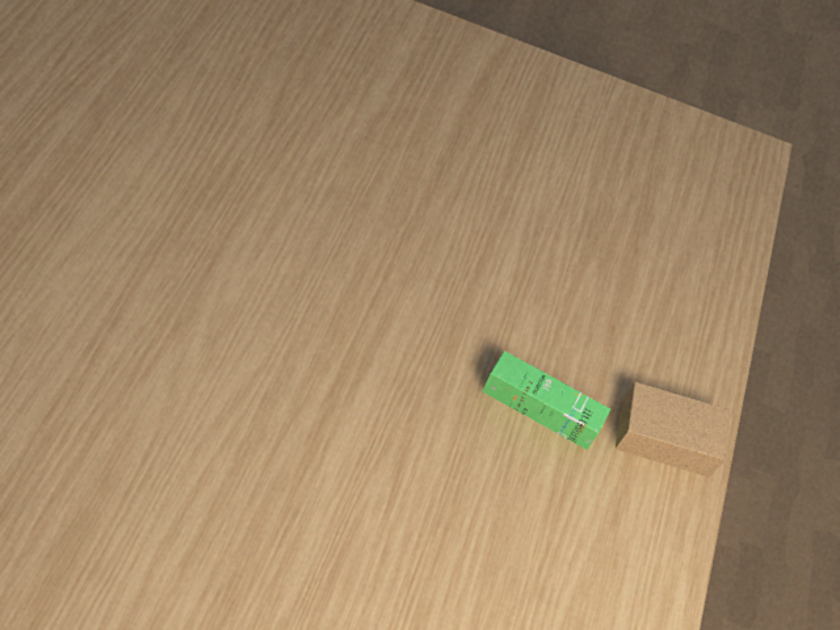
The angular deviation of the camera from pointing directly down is 35 deg.
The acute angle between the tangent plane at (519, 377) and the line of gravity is 90 deg.
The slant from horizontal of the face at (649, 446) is 90 deg.
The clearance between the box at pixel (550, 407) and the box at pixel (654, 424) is 2.0 cm.
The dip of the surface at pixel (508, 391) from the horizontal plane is 89 deg.
